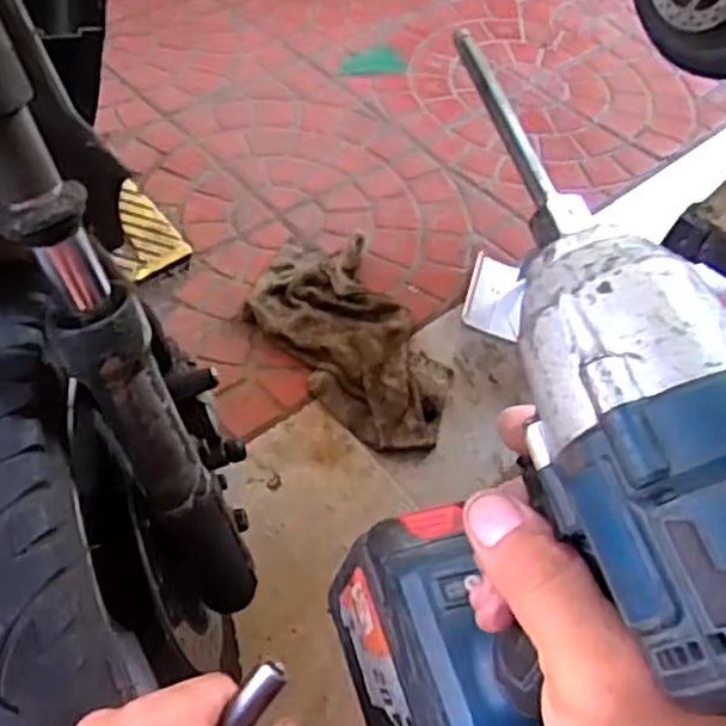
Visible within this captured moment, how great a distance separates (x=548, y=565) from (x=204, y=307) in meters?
0.741

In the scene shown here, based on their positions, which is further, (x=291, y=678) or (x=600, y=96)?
(x=600, y=96)

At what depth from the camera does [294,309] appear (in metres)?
0.905

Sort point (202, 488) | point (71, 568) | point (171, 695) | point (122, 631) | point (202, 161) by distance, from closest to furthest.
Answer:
point (171, 695), point (71, 568), point (202, 488), point (122, 631), point (202, 161)

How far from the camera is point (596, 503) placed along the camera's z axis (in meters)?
0.203

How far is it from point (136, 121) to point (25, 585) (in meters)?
0.922

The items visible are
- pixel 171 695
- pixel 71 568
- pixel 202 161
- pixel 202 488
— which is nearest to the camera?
pixel 171 695

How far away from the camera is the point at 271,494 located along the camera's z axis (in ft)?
2.577

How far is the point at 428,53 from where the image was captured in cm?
123.7

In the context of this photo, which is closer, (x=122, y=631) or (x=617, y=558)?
(x=617, y=558)

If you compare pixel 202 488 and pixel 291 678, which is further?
pixel 291 678

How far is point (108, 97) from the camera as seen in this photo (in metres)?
1.149

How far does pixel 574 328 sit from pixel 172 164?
3.124 feet

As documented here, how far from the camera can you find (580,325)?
0.688 feet

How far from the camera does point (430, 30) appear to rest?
1.285 metres

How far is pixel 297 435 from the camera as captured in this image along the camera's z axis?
0.819 m

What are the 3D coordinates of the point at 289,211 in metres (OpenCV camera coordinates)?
(-0.094, -0.190, 1.017)

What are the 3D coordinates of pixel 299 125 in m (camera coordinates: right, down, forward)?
(-0.090, -0.327, 1.117)

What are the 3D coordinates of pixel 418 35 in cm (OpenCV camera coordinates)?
(8.4, -50.4, 126.1)

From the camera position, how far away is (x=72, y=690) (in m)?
0.334

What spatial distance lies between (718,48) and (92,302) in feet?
2.479

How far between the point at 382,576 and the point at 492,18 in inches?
49.05

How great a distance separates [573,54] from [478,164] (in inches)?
14.97
